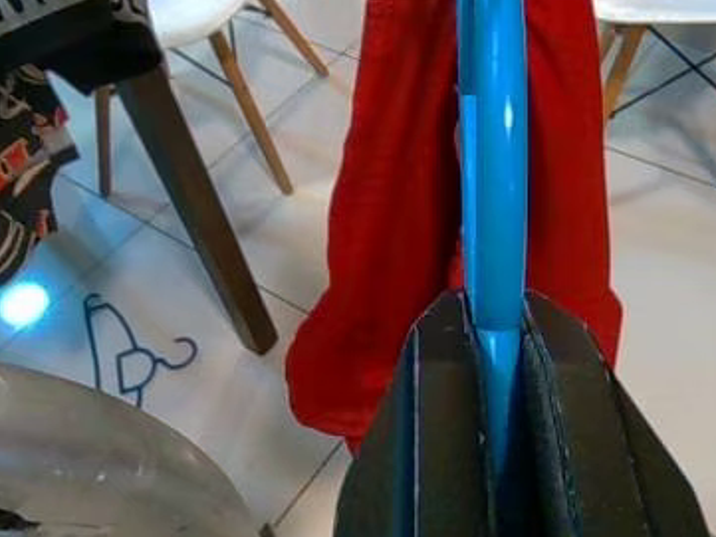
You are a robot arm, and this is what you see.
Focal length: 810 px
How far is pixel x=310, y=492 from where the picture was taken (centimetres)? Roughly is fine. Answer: Pixel x=310, y=492 is at a depth of 106 centimeters.
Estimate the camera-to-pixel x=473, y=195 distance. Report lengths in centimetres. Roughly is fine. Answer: In camera coordinates, pixel x=473, y=195 has a depth of 9 centimeters.
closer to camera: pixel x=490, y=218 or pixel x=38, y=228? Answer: Depth-wise, of pixel x=490, y=218 and pixel x=38, y=228, the nearer is pixel x=490, y=218.
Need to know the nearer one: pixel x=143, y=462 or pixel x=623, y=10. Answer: Looking at pixel x=143, y=462 and pixel x=623, y=10, what sits nearer the lens is pixel x=143, y=462.
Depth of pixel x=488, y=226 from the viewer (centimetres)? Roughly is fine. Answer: From the lens, pixel x=488, y=226 is about 9 centimeters away.
